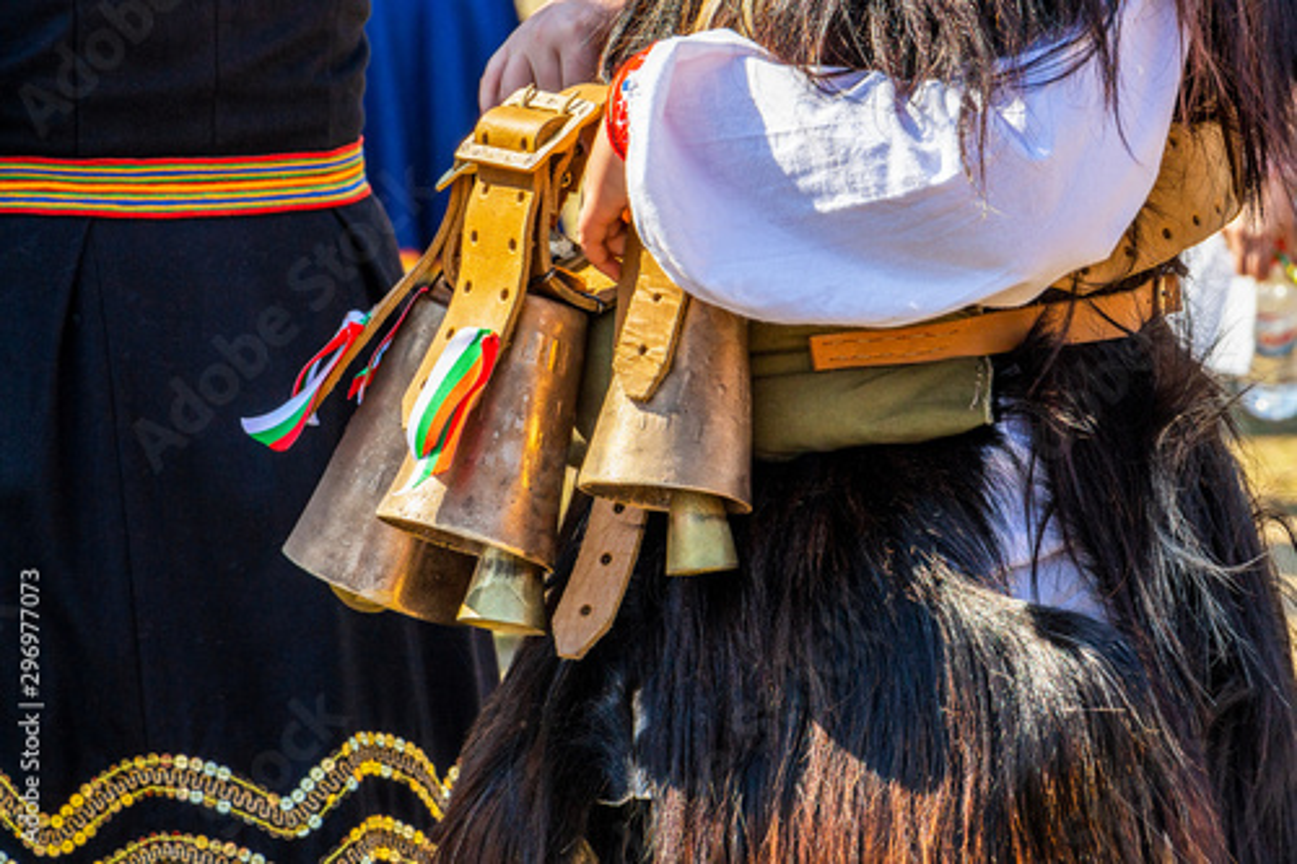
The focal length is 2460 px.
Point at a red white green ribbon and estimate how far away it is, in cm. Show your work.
Pixel: (450, 400)
Endpoints: (408, 489), (481, 328)
Size in pixels = √((481 - 408)² + (489 - 328)²) = 177 px
Actual size ≈ 10.3 cm
Depth = focal length × actual size / size in pixels = 2460 × 10.3 / 177 = 143.2 cm
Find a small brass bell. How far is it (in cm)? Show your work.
Pixel: (361, 489)
Endpoints: (374, 611), (416, 299)
Size in pixels = √((416 - 374)² + (611 - 299)²) = 315 px
Actual size ≈ 19.5 cm
Depth = focal length × actual size / size in pixels = 2460 × 19.5 / 315 = 152.3 cm
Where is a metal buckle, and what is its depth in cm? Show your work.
Pixel: (546, 149)
Endpoints: (457, 159), (590, 102)
Size in pixels = √((590 - 457)² + (159 - 102)²) = 145 px
Actual size ≈ 8.7 cm
Depth = focal length × actual size / size in pixels = 2460 × 8.7 / 145 = 147.6 cm
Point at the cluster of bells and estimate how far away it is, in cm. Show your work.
Pixel: (525, 473)
Endpoints: (286, 551), (748, 395)
Size in pixels = √((748 - 286)² + (551 - 395)²) = 488 px
Actual size ≈ 29.1 cm
Depth = focal length × actual size / size in pixels = 2460 × 29.1 / 488 = 146.7 cm
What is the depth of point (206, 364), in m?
1.826
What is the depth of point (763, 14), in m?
1.408
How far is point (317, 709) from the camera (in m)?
1.853
